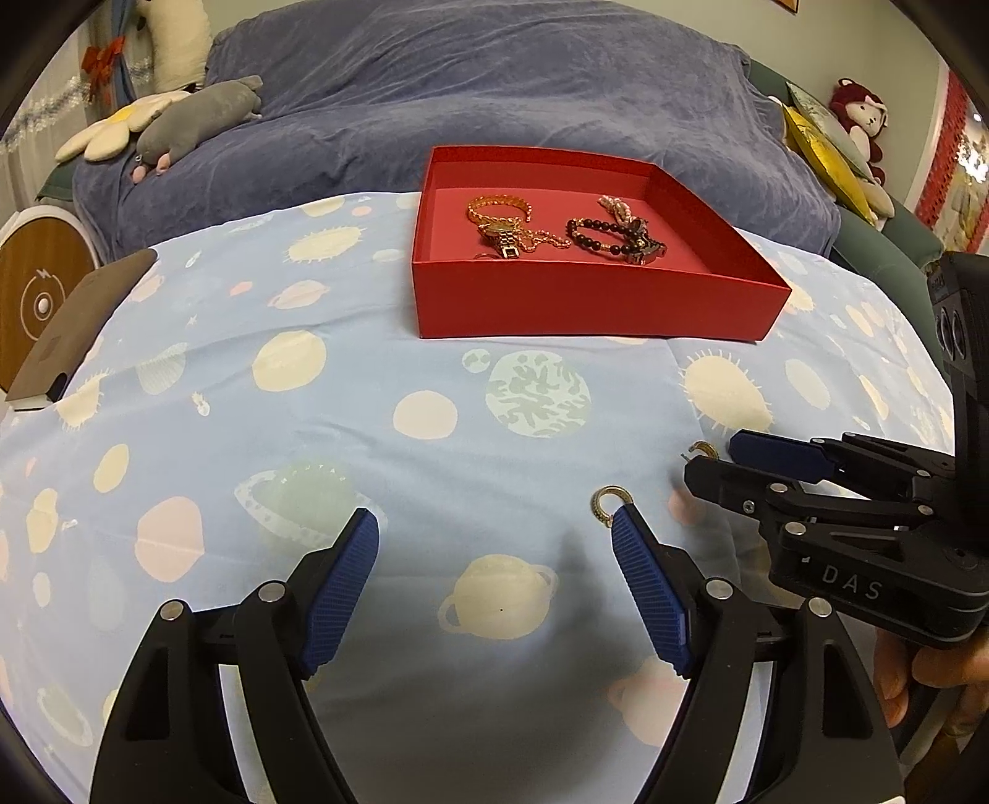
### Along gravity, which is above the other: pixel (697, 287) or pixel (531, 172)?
pixel (697, 287)

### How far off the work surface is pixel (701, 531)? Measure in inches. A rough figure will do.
about 0 in

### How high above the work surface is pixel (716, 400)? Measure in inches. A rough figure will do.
about 0 in

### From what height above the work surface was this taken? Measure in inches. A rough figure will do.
about 6 in

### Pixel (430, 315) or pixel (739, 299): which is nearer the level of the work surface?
pixel (430, 315)

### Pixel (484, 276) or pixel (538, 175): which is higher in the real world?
pixel (484, 276)

